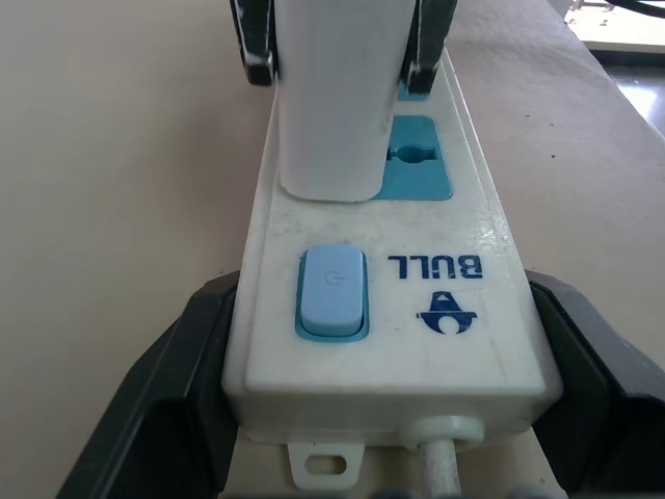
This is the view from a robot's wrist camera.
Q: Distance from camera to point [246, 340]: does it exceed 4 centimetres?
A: Yes
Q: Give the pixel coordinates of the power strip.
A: [386, 303]
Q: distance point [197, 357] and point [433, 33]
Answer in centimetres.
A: 6.6
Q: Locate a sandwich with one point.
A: Can't see any sandwich
